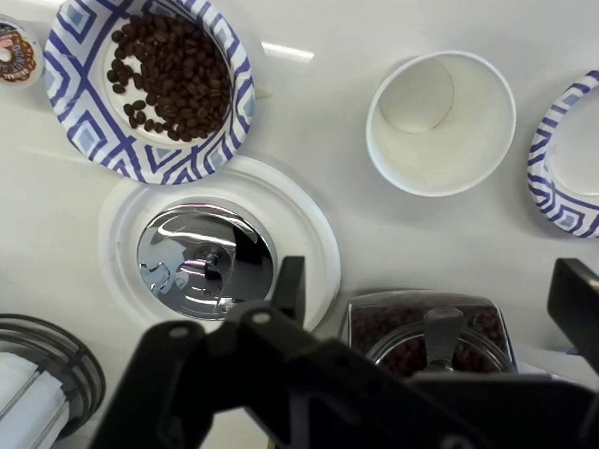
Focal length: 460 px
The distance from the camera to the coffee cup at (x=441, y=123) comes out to 365 mm.
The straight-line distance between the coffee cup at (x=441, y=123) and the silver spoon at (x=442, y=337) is 170 mm.
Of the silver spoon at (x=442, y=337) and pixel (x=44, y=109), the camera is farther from pixel (x=44, y=109).
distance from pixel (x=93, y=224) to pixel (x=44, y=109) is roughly 107 mm
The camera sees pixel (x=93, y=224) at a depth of 446 mm.
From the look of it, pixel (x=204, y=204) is 418 mm from the camera.
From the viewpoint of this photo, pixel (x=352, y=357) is 92 mm away.
